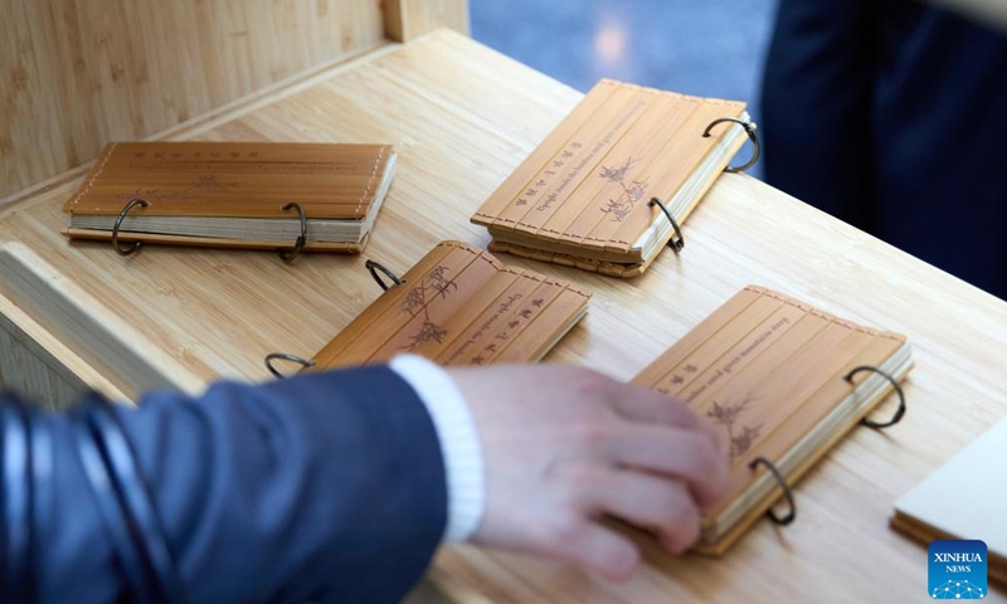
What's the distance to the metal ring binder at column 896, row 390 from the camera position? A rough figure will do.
932 millimetres

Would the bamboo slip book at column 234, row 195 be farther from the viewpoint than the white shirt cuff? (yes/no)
yes

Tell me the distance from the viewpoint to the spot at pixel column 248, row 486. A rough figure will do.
755 millimetres

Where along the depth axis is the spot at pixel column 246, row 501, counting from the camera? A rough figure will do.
752 millimetres

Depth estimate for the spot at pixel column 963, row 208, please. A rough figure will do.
1338 millimetres

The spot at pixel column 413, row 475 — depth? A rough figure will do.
778 millimetres

